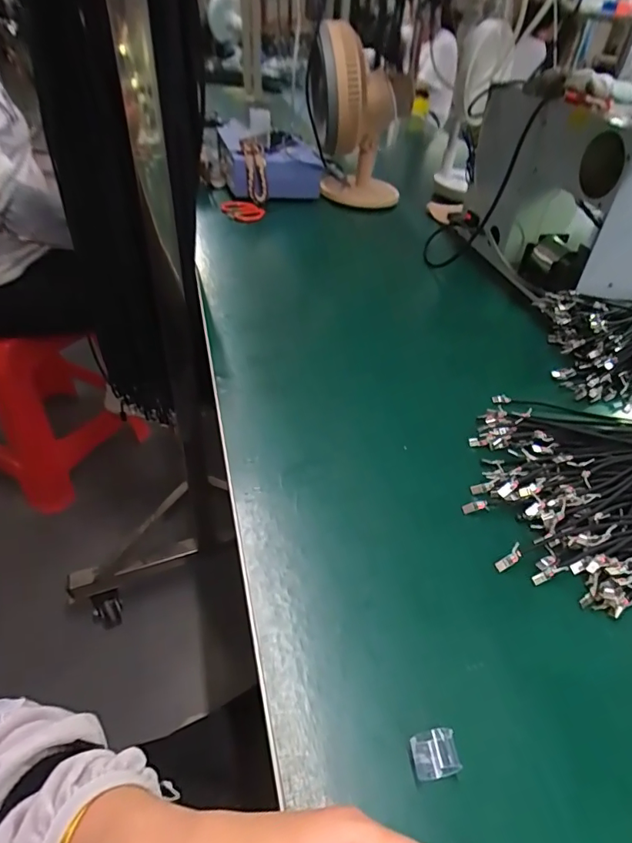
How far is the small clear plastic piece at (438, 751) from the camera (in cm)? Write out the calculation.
Edge pixels: (428, 730), (441, 780)
Physical span ≈ 3.3 cm
Span in the image = √((441 − 428)² + (780 − 730)²) = 52 px
Focal length ≈ 480 px
Distance from the camera = focal length × physical span / span in the image = 480 × 3.3 / 52 = 30.5 cm
